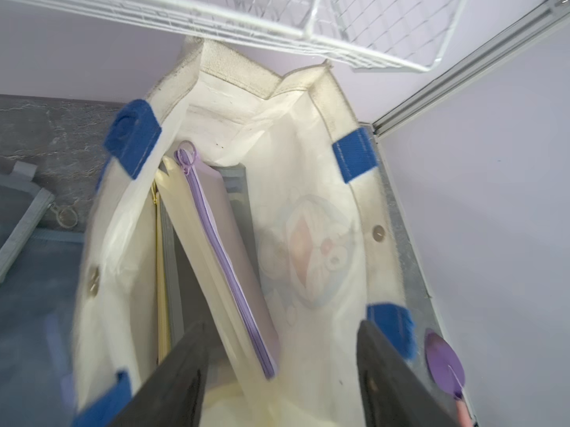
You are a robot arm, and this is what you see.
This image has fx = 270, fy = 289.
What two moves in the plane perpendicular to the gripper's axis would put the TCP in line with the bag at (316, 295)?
Right 4.1 cm / down 12.6 cm

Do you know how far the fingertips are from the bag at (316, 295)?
About 18.8 cm

